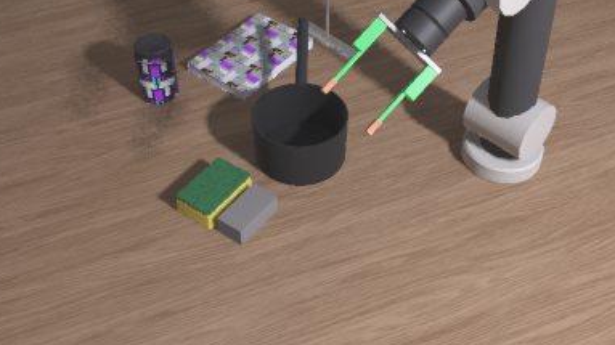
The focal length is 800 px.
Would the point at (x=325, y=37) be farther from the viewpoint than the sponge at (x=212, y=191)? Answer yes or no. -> Yes
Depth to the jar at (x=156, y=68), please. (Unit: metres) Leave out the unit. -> 1.49
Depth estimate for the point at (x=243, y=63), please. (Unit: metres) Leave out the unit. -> 1.61
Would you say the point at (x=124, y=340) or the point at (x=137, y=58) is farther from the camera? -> point at (x=137, y=58)
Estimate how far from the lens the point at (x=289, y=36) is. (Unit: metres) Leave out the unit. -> 1.68
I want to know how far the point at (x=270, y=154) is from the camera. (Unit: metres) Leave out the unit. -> 1.37
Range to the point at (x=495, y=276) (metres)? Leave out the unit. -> 1.27
